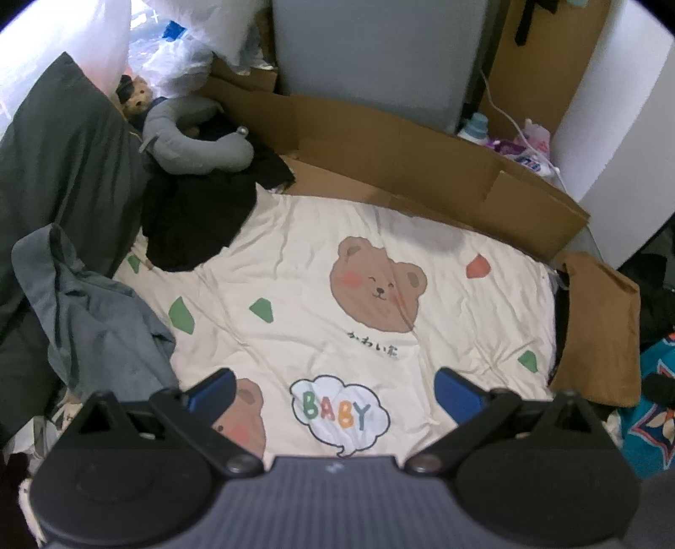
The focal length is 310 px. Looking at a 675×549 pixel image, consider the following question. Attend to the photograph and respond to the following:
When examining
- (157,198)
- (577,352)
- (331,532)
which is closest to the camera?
(331,532)

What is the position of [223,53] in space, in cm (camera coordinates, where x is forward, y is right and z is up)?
(52.7, -26.5, 53.5)

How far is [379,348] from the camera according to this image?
56.0 centimetres

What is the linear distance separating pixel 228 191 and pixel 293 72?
0.339 m

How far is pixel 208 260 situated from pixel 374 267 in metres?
0.361

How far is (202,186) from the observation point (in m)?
0.613

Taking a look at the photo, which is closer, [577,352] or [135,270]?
[577,352]

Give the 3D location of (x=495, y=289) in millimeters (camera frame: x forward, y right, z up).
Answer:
(630, 352, -8)

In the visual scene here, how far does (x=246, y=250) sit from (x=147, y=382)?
0.347 metres

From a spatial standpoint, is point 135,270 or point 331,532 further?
point 135,270

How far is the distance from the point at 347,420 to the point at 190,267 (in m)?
0.450

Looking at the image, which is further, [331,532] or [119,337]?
[119,337]

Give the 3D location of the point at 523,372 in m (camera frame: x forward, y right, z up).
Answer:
(0.532, 0.378, -0.178)

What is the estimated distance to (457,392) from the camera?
10.8 centimetres

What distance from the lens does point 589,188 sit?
0.475m

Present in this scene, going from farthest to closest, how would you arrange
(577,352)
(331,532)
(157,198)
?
(157,198) > (577,352) > (331,532)

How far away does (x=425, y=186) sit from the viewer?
0.715 m

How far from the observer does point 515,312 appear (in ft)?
1.975

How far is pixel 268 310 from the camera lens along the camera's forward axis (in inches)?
23.25

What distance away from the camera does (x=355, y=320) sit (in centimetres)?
58.7

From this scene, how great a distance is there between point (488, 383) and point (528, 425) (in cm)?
52.9

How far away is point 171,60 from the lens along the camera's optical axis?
50.6cm

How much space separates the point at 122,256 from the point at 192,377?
1.212ft
